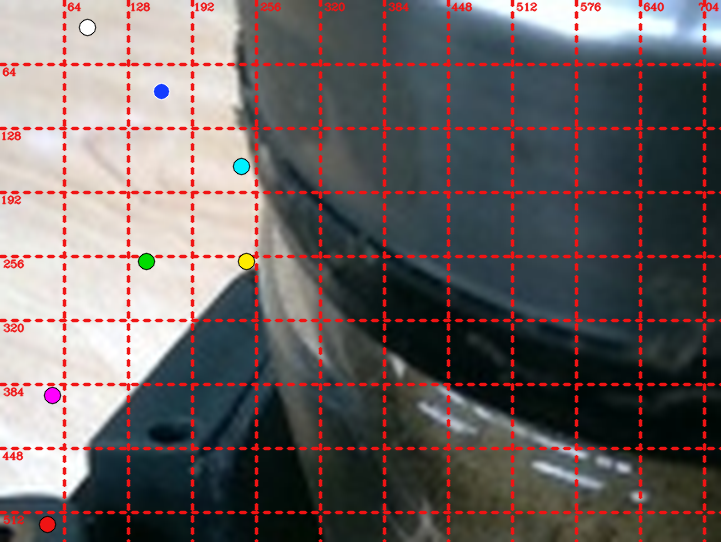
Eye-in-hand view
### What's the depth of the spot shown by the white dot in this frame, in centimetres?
38.0

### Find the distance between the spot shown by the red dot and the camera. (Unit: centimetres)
7.4

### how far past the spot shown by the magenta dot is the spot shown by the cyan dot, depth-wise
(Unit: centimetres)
5.2

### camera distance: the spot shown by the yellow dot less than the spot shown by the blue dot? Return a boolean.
true

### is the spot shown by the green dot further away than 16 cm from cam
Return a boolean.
true

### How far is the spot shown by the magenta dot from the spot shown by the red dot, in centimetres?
19.2

